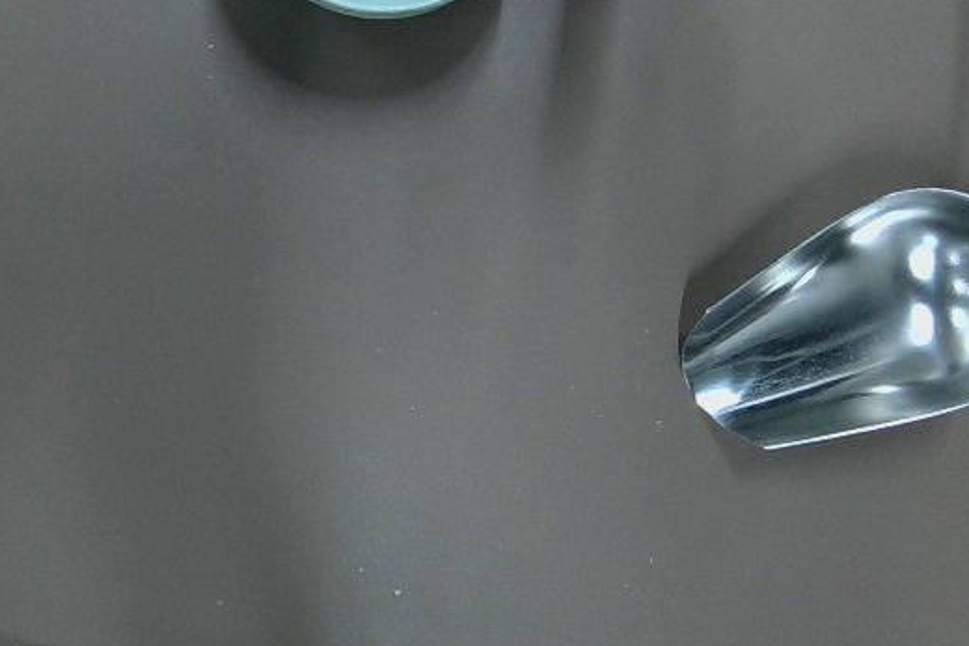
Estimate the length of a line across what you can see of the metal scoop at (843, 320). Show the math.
Real size: about 9.3 cm
Opposite edges: (824, 229), (868, 431)
Apparent size = sqrt((868 - 824)^2 + (431 - 229)^2) = 207 px
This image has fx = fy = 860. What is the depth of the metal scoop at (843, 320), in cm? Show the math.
Distance from the camera = focal length * real size / apparent size = 860 * 9.3 / 207 = 38.6 cm
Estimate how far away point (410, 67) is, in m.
0.40
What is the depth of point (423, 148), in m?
0.40
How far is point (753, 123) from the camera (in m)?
0.41
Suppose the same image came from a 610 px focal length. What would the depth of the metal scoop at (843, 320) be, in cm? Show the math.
Distance from the camera = focal length * real size / apparent size = 610 * 9.3 / 207 = 27.4 cm
